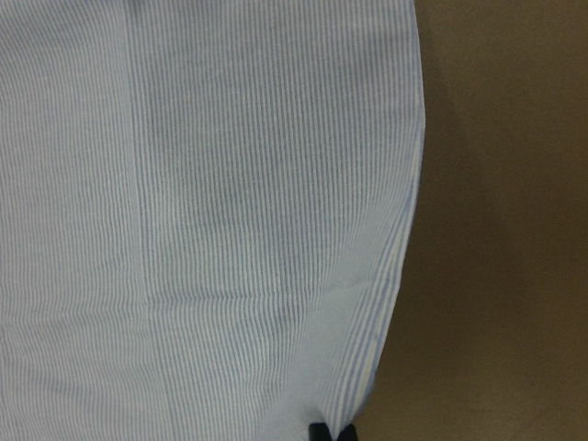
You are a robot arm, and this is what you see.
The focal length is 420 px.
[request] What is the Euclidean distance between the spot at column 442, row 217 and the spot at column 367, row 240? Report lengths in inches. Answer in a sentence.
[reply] As the crow flies, the spot at column 442, row 217 to the spot at column 367, row 240 is 1.5 inches.
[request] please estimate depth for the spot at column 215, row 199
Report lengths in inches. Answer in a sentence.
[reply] The spot at column 215, row 199 lies at roughly 8.8 inches from the camera.
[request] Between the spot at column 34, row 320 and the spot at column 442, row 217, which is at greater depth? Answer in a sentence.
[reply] Looking at the spot at column 34, row 320 and the spot at column 442, row 217, the one further back is the spot at column 34, row 320.
